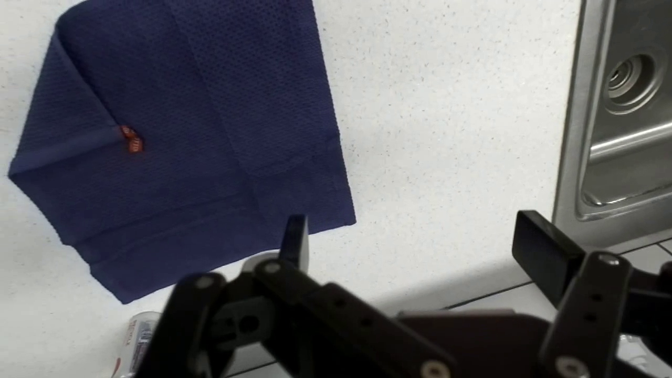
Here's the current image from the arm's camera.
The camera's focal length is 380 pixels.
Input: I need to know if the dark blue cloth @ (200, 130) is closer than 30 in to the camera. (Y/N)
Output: Y
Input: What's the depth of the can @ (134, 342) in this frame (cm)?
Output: Roughly 49.9 cm
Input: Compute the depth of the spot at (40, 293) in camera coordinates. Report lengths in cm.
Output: Roughly 48.9 cm
